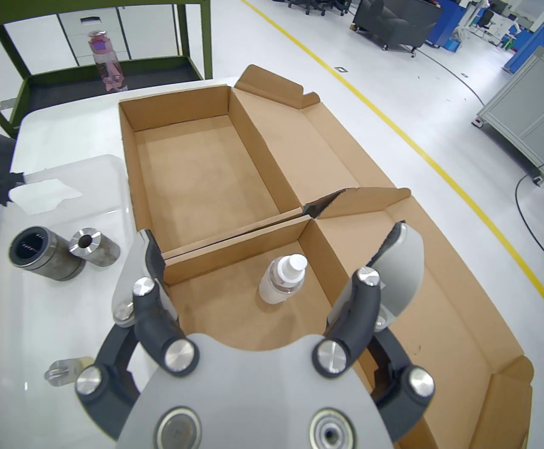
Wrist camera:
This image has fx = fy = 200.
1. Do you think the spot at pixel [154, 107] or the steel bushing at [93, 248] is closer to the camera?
Between the steel bushing at [93, 248] and the spot at pixel [154, 107], the nearer to the camera turns out to be the steel bushing at [93, 248].
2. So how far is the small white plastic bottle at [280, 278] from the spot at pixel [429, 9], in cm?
A string stretched from the small white plastic bottle at [280, 278] to the spot at pixel [429, 9] would measure 423.6 centimeters.
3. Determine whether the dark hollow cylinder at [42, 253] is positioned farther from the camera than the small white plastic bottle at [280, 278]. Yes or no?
Yes
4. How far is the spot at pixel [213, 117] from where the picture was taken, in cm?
From the lens, the spot at pixel [213, 117] is about 45.3 centimeters away.
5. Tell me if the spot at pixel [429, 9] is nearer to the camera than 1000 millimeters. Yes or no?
No
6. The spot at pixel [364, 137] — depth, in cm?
From where the picture was taken, the spot at pixel [364, 137] is about 150.1 centimeters away.
